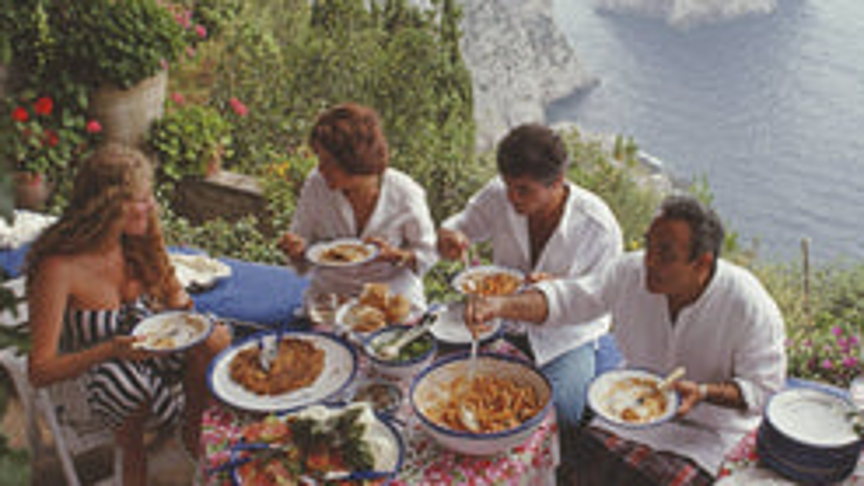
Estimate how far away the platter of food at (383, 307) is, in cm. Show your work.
Edges: (336, 321), (413, 300)
Actual span ≈ 32.4 cm
Span in pixels = √((413 − 336)² + (321 − 300)²) = 80 px
Focal length ≈ 770 px
Depth = focal length × actual span / span in pixels = 770 × 32.4 / 80 = 311.9 cm
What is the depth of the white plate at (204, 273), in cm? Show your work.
Edges: (174, 271), (231, 271)
Actual span ≈ 29.9 cm
Span in pixels = 231 − 174 = 57 px
Depth = focal length × actual span / span in pixels = 770 × 29.9 / 57 = 403.9 cm
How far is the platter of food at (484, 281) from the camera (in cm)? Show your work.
Edges: (452, 281), (525, 281)
Actual span ≈ 31.8 cm
Span in pixels = 525 − 452 = 73 px
Depth = focal length × actual span / span in pixels = 770 × 31.8 / 73 = 335.4 cm
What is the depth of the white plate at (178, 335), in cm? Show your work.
Edges: (130, 333), (214, 329)
Actual span ≈ 32.1 cm
Span in pixels = √((214 − 130)² + (333 − 329)²) = 84 px
Depth = focal length × actual span / span in pixels = 770 × 32.1 / 84 = 294.2 cm
